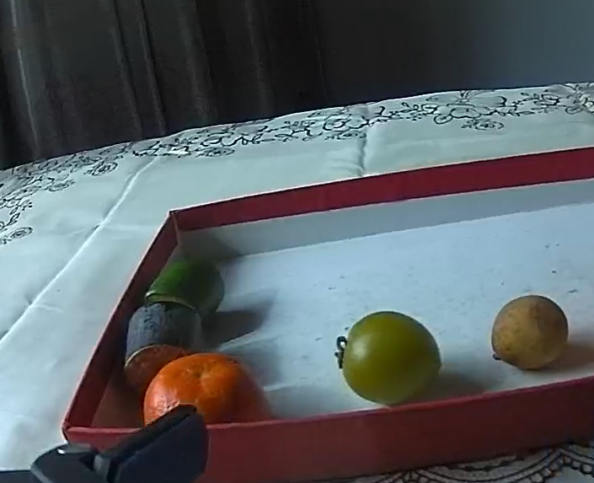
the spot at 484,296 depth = 284 millimetres
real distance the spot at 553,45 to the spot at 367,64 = 399 millimetres
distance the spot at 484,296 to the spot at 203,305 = 131 millimetres
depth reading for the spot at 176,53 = 981 millimetres
